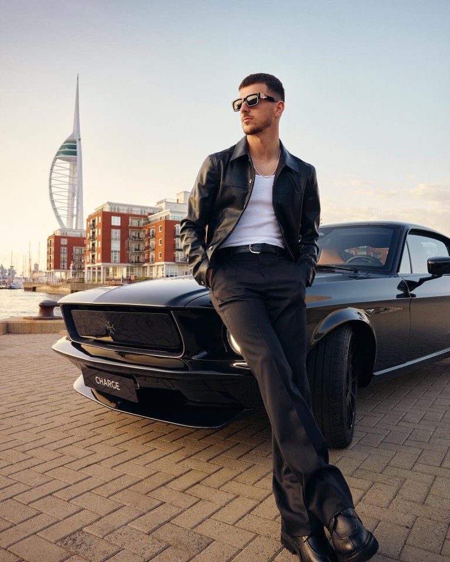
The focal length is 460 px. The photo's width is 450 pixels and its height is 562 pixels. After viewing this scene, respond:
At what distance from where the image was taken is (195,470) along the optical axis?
2.63 metres

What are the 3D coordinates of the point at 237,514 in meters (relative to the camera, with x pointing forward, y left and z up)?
(2.13, -0.06, -1.08)

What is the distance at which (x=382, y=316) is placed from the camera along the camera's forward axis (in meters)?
3.36

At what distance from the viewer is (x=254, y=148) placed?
7.25 ft

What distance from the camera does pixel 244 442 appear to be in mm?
3078

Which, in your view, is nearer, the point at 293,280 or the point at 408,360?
the point at 293,280

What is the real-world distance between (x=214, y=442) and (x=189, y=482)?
0.59 m

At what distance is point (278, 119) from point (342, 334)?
4.46 feet

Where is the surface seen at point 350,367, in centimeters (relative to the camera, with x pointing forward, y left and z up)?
(300, -81, -57)

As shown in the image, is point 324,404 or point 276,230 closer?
point 276,230

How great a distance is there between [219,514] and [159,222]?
251ft

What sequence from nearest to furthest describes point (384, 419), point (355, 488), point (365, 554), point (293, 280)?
point (365, 554)
point (293, 280)
point (355, 488)
point (384, 419)

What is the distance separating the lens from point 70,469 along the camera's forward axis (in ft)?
8.75

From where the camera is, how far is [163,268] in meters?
76.3

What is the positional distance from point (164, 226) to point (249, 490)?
7408cm

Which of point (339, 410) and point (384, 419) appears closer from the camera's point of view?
point (339, 410)

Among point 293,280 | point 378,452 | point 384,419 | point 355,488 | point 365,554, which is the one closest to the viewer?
point 365,554

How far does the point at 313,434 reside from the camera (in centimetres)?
180

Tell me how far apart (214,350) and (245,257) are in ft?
2.10

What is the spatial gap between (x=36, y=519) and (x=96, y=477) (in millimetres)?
472

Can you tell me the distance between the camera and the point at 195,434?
10.7ft

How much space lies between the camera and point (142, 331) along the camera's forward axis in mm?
2738

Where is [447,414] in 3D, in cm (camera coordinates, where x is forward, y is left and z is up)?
(380, -183, -110)
